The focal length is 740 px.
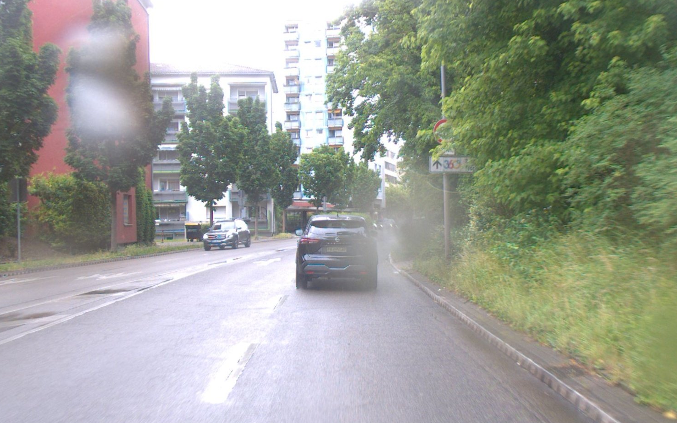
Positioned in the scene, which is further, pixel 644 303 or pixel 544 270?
pixel 544 270

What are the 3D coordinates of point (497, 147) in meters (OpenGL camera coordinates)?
(3.13, 1.20, -14.41)

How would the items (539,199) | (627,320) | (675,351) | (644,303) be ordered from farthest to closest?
(539,199)
(644,303)
(627,320)
(675,351)

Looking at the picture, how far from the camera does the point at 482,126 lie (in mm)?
14293

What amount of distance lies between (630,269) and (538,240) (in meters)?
4.10

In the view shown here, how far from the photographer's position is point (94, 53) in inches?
1368

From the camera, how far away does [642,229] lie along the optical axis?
1008cm

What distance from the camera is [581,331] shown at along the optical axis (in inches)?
301

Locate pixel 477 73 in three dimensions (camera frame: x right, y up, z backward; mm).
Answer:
(2647, 2501, -13985)

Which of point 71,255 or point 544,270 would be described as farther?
point 71,255

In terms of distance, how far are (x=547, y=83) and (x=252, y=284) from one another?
28.6 ft

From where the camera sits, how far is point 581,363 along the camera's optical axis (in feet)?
23.7

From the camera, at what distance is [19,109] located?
24259 millimetres

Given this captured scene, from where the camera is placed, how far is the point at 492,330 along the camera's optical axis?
1005 centimetres

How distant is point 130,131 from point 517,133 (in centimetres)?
2343

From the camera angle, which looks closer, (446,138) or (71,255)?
(446,138)

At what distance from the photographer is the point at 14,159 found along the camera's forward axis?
2483 cm

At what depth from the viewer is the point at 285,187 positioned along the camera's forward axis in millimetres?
69152

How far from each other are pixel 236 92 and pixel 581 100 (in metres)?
63.0

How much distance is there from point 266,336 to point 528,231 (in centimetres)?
555

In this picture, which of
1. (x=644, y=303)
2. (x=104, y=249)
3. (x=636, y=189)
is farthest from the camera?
(x=104, y=249)

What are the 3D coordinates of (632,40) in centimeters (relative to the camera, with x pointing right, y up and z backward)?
(466, 259, -1154)

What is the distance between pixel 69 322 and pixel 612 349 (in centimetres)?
830
